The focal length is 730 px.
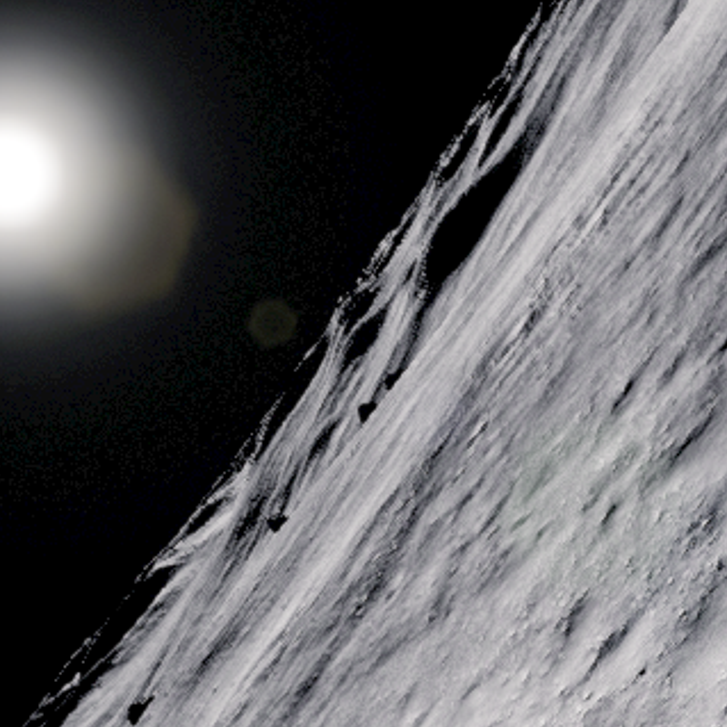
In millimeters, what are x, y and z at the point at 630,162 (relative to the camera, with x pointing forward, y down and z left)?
(19929, -5422, -7218)

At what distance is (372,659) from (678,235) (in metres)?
9.56

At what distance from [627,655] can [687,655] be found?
0.84 meters

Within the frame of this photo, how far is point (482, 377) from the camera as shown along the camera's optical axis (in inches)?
837

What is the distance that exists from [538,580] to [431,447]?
40.1ft

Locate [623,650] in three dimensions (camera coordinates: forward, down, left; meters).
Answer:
(6.87, 2.67, -2.42)

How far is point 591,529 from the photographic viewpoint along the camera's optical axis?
9.10 metres

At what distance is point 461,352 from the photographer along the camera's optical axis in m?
27.9

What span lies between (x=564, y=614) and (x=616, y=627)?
1.15m

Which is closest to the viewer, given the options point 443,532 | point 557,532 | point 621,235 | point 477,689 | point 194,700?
point 477,689

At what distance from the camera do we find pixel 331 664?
16653 millimetres

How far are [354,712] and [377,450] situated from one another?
65.0 feet

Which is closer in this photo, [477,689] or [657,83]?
[477,689]

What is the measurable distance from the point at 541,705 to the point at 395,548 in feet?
35.3

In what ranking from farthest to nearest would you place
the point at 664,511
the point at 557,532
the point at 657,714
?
the point at 557,532, the point at 664,511, the point at 657,714

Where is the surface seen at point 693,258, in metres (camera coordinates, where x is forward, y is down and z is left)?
(11.42, -1.62, -5.11)

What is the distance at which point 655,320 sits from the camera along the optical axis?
1142cm

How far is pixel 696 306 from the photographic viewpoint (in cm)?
1033

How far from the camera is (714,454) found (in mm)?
7602

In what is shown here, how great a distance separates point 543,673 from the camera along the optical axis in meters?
7.93

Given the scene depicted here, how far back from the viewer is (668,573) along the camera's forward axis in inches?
278

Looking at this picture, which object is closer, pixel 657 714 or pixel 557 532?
pixel 657 714

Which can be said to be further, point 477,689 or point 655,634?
point 477,689
